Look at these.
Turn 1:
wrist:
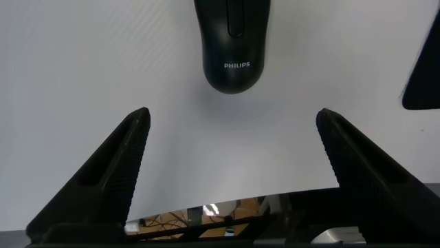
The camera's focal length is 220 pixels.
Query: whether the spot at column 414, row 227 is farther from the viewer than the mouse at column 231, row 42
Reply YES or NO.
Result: NO
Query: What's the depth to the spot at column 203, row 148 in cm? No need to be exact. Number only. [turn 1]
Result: 26
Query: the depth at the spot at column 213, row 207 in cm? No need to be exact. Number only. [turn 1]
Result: 31
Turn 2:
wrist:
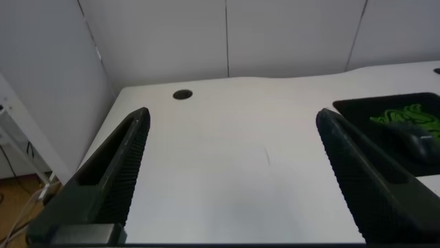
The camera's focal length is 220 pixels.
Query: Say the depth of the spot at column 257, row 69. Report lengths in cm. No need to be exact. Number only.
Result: 75
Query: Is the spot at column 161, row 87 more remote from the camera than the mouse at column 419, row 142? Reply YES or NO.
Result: YES
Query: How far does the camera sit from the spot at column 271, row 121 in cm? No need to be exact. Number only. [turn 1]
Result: 25
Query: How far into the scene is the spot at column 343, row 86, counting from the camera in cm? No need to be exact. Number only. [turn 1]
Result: 23
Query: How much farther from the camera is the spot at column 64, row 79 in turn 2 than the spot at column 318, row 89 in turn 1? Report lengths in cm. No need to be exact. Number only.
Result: 22
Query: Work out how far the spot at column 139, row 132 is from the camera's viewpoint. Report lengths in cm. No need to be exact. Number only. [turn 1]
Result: 10
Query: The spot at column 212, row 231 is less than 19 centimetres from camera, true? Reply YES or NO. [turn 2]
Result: NO
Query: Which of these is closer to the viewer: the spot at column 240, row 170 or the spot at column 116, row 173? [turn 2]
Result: spot at column 116, row 173
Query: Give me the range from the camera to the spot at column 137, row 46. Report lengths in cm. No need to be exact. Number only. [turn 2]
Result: 67
